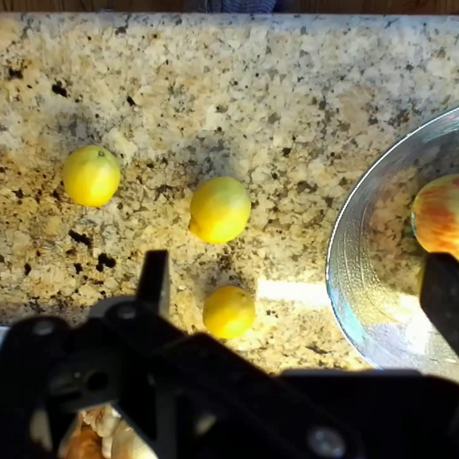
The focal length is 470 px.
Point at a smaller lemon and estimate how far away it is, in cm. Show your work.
Location: (90, 173)
Edge pixels: (91, 145), (91, 206)
Apparent span = 206 − 145 = 61 px
True span ≈ 6.1 cm
Distance = focal length × true span / apparent span = 470 × 6.1 / 61 = 47.0 cm
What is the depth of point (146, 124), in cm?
49.0
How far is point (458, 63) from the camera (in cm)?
42.5
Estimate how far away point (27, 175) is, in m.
0.535
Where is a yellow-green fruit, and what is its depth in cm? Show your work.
Location: (220, 201)
Edge pixels: (218, 242), (222, 176)
Apparent span = √((222 − 218)² + (242 − 176)²) = 66 px
True span ≈ 6.6 cm
Distance = focal length × true span / apparent span = 470 × 6.6 / 66 = 47.0 cm
